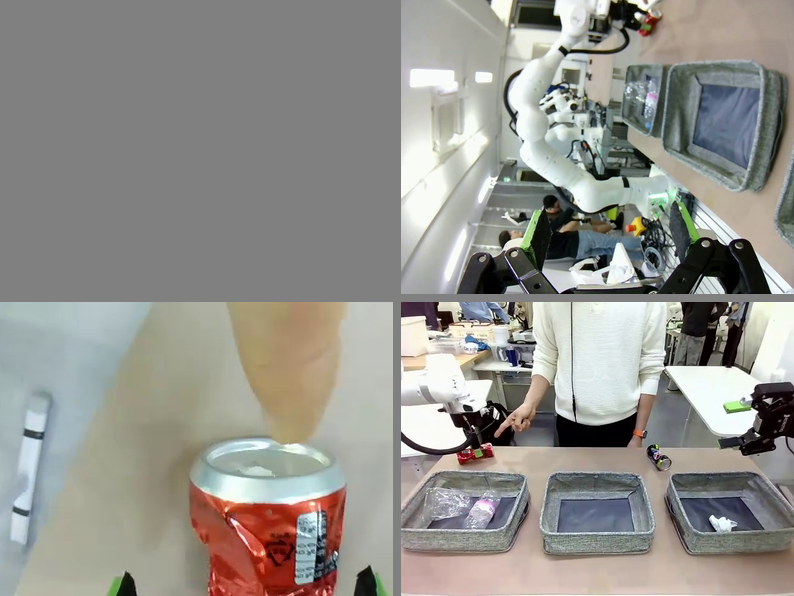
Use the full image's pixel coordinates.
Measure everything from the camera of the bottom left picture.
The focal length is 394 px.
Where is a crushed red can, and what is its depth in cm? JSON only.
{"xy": [268, 573], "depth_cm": 11.6}
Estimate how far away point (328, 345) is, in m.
0.140
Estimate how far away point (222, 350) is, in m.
0.140
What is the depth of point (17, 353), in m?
0.937
